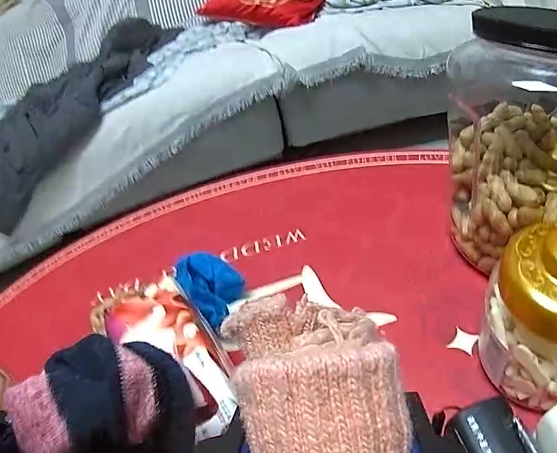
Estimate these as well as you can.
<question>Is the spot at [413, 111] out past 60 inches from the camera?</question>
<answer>no</answer>
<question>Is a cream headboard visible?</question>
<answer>no</answer>
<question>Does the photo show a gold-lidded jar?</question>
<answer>yes</answer>
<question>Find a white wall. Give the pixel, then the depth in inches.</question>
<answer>not in this picture</answer>
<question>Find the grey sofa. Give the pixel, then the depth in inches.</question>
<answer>[204, 62], 43.3 inches</answer>
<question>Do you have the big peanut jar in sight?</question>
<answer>yes</answer>
